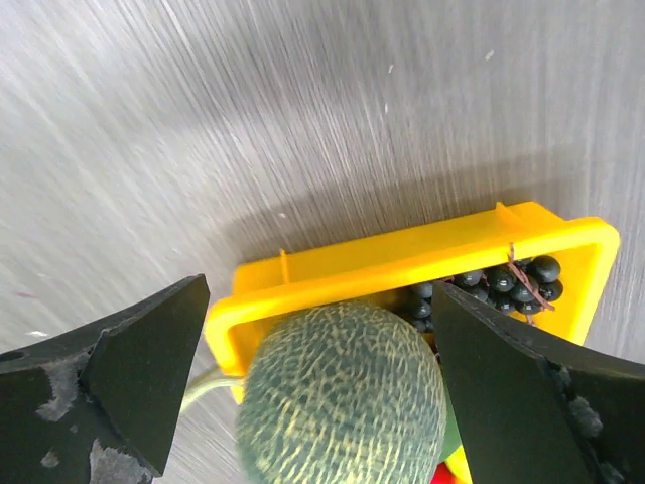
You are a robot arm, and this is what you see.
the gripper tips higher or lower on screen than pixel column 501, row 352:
higher
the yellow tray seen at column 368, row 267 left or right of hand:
right
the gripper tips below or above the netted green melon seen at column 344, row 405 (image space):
above
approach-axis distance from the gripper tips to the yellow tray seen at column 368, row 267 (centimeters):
5
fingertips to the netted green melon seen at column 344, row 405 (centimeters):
6
